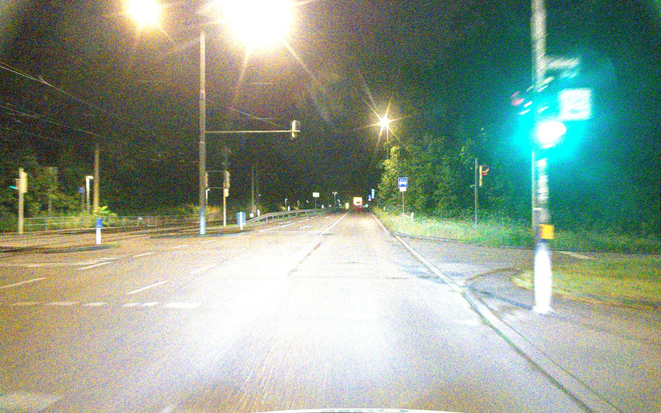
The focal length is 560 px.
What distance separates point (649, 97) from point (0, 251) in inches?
1233

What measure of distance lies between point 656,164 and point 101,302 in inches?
1005

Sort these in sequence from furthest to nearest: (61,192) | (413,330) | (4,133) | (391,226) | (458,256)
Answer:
(61,192)
(4,133)
(391,226)
(458,256)
(413,330)

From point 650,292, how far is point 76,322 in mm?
8260

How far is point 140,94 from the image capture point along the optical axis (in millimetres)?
57972

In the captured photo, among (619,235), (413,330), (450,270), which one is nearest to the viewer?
(413,330)

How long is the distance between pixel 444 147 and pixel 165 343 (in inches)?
1108

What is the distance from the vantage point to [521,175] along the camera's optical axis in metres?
31.3

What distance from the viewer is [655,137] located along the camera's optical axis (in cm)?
2689

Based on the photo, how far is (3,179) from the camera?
126 ft

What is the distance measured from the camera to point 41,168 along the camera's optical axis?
136 feet

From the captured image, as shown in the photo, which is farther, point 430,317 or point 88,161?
point 88,161

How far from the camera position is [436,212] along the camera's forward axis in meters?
34.5

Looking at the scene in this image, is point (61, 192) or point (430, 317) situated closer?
point (430, 317)

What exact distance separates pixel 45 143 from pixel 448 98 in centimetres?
3540

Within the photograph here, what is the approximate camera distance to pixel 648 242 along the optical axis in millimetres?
22449

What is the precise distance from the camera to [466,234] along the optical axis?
80.3 ft

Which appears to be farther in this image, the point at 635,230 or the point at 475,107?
the point at 475,107

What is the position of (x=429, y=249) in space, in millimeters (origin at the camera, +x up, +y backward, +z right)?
(-1593, -20337, 3419)

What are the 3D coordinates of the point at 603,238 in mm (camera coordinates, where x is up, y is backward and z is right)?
(-1389, -22713, 10920)

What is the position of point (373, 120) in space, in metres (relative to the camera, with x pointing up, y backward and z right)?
(10.87, -76.96, 5.25)

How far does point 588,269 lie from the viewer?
1191 cm

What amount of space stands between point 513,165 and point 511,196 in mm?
2482
